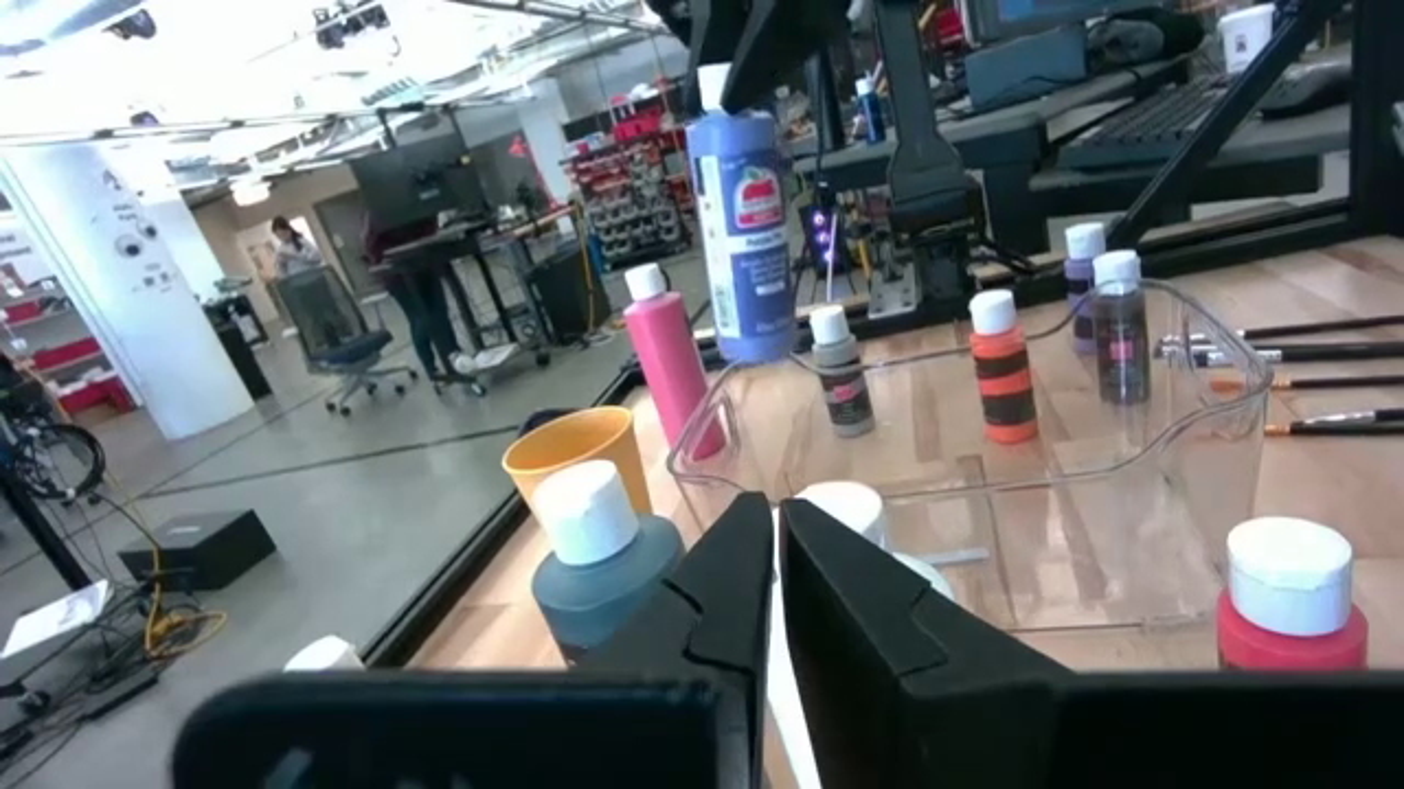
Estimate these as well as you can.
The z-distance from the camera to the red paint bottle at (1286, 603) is 18.7 centimetres.
